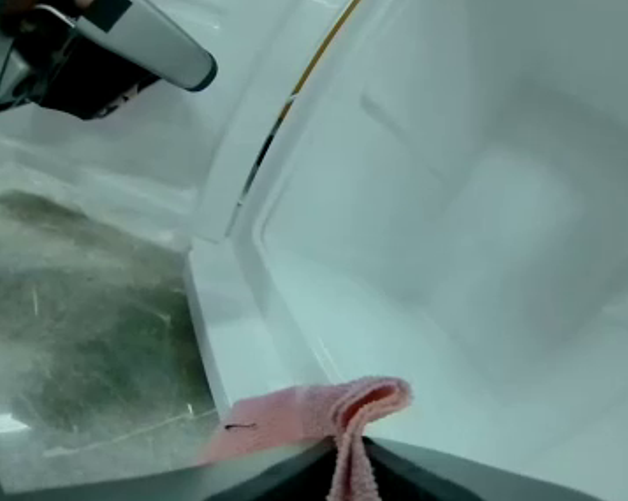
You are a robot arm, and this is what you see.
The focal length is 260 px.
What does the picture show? A wrist-camera view shows a pink cloth at the gripper, beside a glossy white basin-like surface and a grey-green floor-like area.
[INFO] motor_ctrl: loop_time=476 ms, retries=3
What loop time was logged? The logged loop time was 476 ms.
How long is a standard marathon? A standard marathon is about 42.2 kilometres long.
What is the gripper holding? It is holding a folded pink cloth.
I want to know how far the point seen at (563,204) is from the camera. 173 mm
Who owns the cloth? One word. Unknown
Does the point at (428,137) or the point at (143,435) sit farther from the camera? The point at (428,137)
